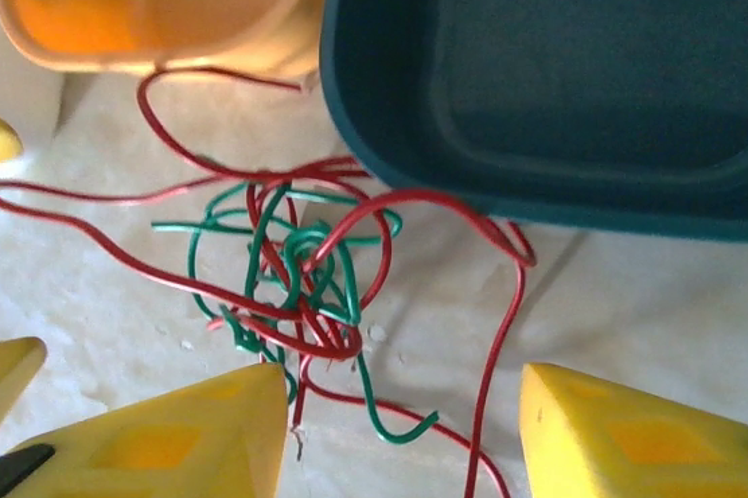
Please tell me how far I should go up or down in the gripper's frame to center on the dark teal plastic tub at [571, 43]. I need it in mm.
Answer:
About 35 millimetres up.
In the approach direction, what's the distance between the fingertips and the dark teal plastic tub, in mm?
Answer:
Something like 135 millimetres.
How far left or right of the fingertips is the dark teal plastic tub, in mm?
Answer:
Just about 65 millimetres to the right.
